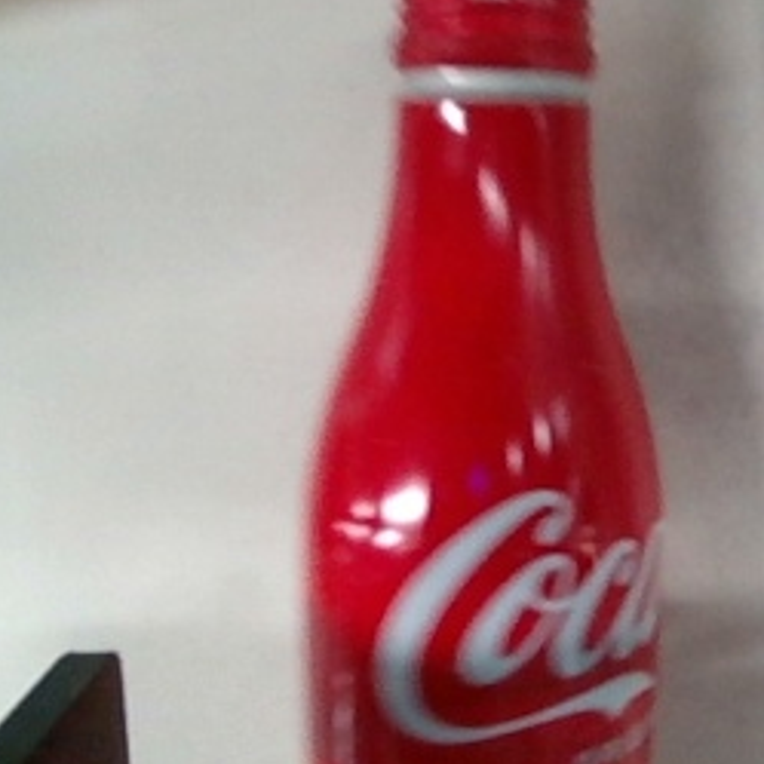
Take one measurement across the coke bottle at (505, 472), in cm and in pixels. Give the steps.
Actual size ≈ 4.9 cm
Endpoints: (317, 472), (655, 472)
Size in the image = 655 - 317 = 338 px
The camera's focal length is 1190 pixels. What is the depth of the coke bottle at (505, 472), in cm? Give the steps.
Depth = focal length * actual size / size in the image = 1190 * 4.9 / 338 = 17.3 cm
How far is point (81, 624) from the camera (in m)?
0.243
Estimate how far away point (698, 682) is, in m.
0.210
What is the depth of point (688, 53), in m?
0.207
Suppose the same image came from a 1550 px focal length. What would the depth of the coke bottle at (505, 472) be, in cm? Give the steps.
Depth = focal length * actual size / size in the image = 1550 * 4.9 / 338 = 22.5 cm
